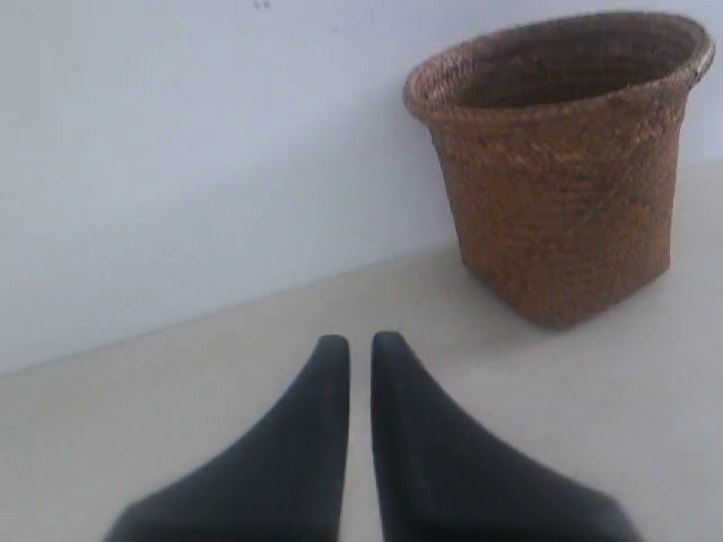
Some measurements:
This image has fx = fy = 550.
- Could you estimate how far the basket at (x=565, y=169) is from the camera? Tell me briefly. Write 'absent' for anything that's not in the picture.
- Around 0.442 m.
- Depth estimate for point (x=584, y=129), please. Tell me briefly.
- Close to 0.415 m.
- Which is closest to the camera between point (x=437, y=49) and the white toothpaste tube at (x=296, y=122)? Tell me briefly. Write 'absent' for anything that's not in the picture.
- absent
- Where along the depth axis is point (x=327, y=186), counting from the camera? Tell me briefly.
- Around 0.647 m.
